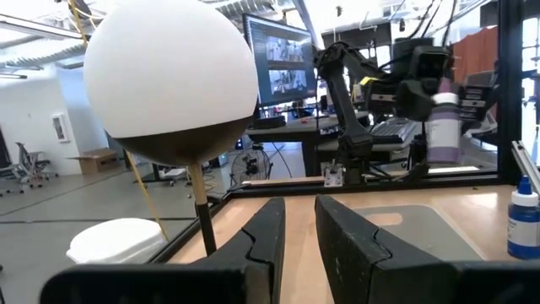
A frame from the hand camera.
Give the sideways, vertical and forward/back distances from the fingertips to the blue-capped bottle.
32.9 cm right / 13.9 cm down / 22.2 cm forward
